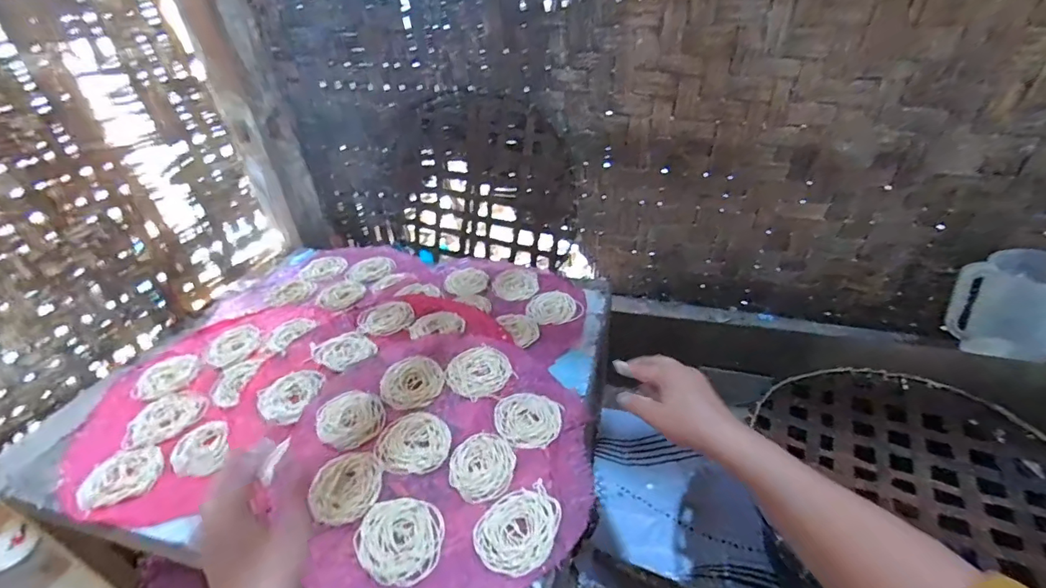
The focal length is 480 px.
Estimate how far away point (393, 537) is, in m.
0.444
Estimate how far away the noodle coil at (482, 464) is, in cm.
50.2
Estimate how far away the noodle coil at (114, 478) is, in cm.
52.4
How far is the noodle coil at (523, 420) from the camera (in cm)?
55.1
